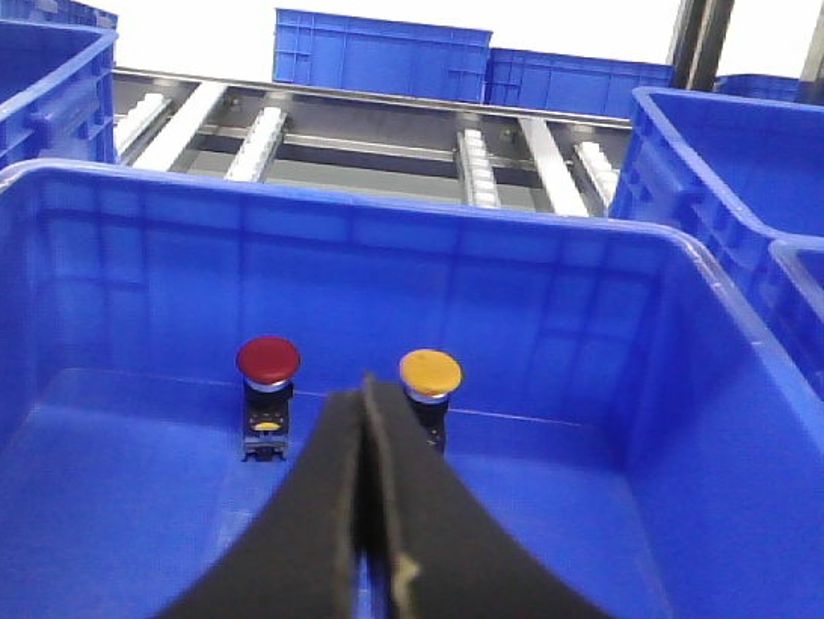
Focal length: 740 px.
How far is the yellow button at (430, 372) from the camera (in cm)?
43.7
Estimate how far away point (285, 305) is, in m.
0.483
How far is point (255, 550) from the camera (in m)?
0.073
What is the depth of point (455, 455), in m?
0.478
